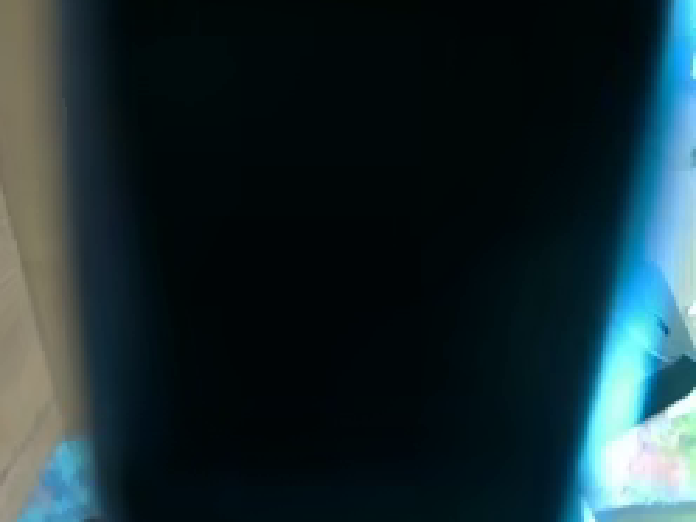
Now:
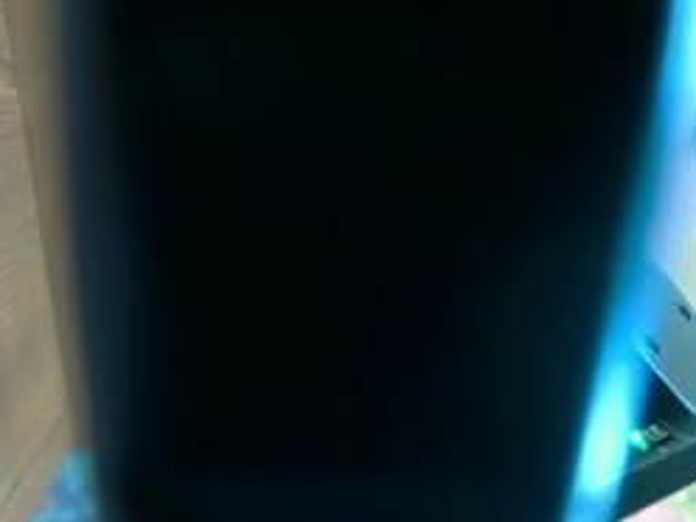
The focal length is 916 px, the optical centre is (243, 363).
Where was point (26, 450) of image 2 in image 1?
[11, 443]
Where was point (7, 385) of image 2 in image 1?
out of view
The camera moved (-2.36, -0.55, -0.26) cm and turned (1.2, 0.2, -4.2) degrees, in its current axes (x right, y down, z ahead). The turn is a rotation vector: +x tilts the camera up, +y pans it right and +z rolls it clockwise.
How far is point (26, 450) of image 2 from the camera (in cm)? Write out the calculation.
Same point in image 1: (11, 443)
Lens distortion: small
Without the rotation = (11, 443) rotated by (-1.2, -0.2, 4.2) degrees = (1, 445)
Parallax in x = 1 − 26 = -25 px
Pixels from centre = 1 − 243 = -242 px
Depth = (focal length × move right − pixels from centre × move ahead) ÷ parallax = (916 × (-2.36) − (-242) × (-0.26)) ÷ (-25) = (-2161.76 − 62.92) ÷ (-25) = -2224.68 ÷ (-25) = 89.0 cm
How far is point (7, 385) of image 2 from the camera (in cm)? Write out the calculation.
Same point in image 1: out of view, so can't triangulate
Depth by eye ≈ 84.4 cm
